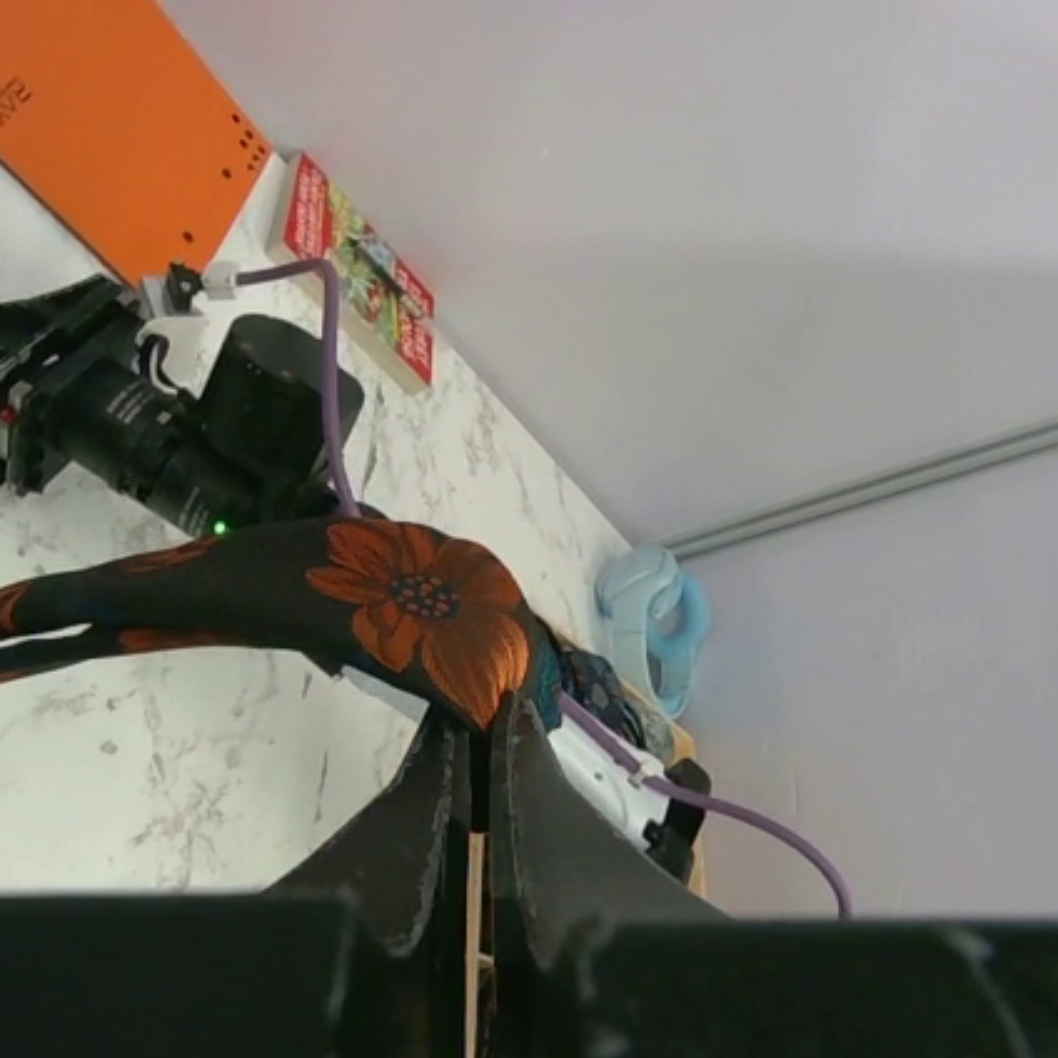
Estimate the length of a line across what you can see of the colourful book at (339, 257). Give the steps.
Actual size ≈ 19.7 cm
Endpoints: (284, 198), (431, 358)
Size in the image = sqrt((431 - 284)^2 + (358 - 198)^2) = 217 px
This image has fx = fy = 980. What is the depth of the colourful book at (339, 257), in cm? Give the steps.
Distance = focal length * actual size / size in the image = 980 * 19.7 / 217 = 89.0 cm
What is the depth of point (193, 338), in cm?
56.6
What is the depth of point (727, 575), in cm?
128.4
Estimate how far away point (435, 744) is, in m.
0.12
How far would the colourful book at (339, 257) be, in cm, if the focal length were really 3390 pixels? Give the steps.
Distance = focal length * actual size / size in the image = 3390 * 19.7 / 217 = 307.8 cm
